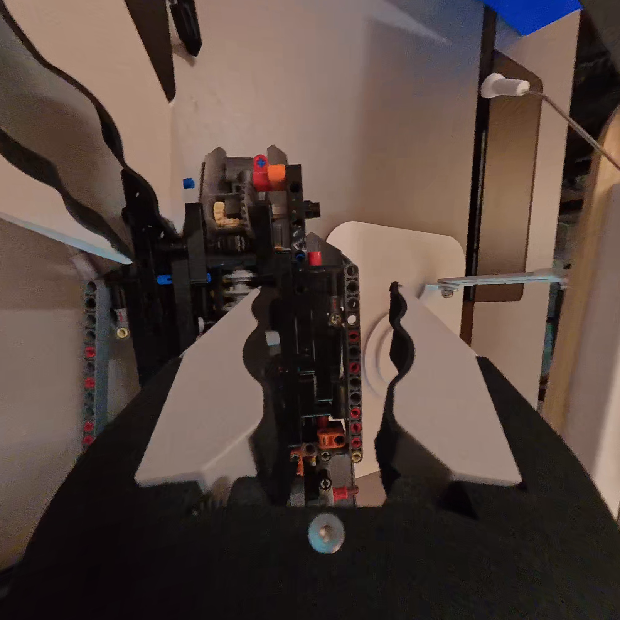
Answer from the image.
**Question:** What's the depth to the point at [171, 92]? Roughly is fine.
**Answer:** 10 cm.

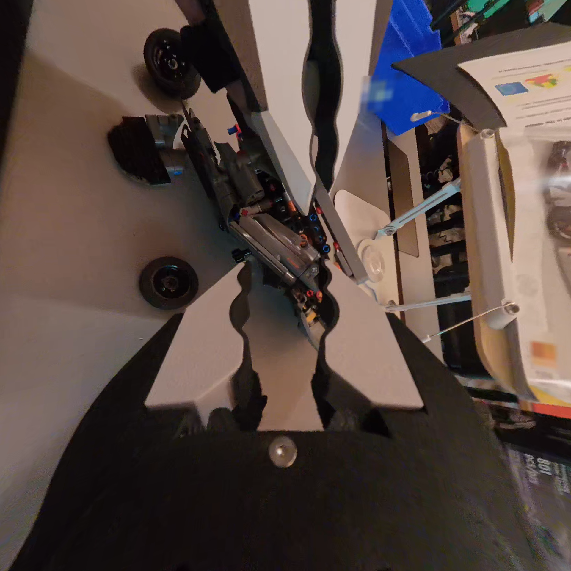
**Question:** What's the depth to the point at [165, 17]? Roughly is fine.
**Answer:** 24 cm.

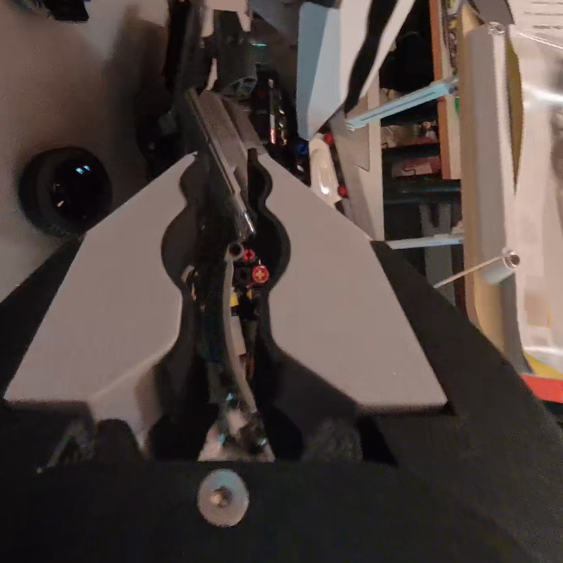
**Question:** What's the depth to the point at [45, 344]? Roughly is fine.
**Answer:** 7 cm.

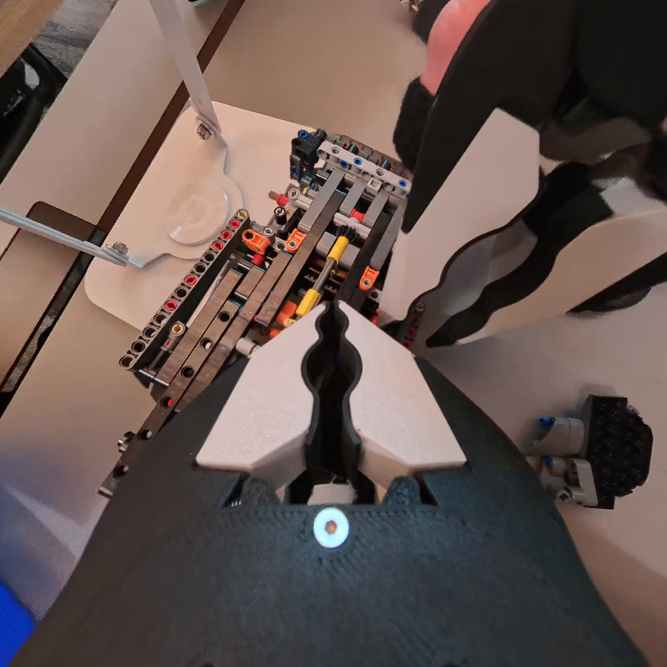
**Question:** What's the depth to the point at [493, 150]? Roughly is fine.
**Answer:** 7 cm.

